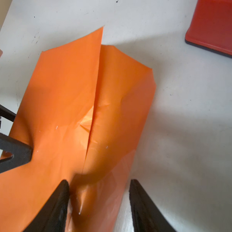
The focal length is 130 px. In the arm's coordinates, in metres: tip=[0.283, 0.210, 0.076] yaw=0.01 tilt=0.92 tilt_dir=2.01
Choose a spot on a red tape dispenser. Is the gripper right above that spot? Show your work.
Red tape dispenser: pixel (231, 28)
Where the gripper would land: (98, 186)
Offset right in the image ≈ 0.110 m
Offset up in the image ≈ 0.113 m
Image right, in the arm's axes = (cos(yaw), sin(yaw)) = (cos(0.01), sin(0.01)) = (1.000, 0.010)
Image up, in the arm's axes = (-sin(yaw), cos(yaw)) = (-0.010, 1.000)
Move = offset right × image right + offset up × image up = 0.110 × (1.000, 0.010) + 0.113 × (-0.010, 1.000) = (0.109, 0.114) m
Goal = tip + move = (0.283, 0.210) + (0.109, 0.114) = (0.392, 0.324) m
Distance to move = √(0.109² + 0.114²) = 0.158 m
Lined up (within 0.02 m)? 0.158 ≥ 0.02, so no
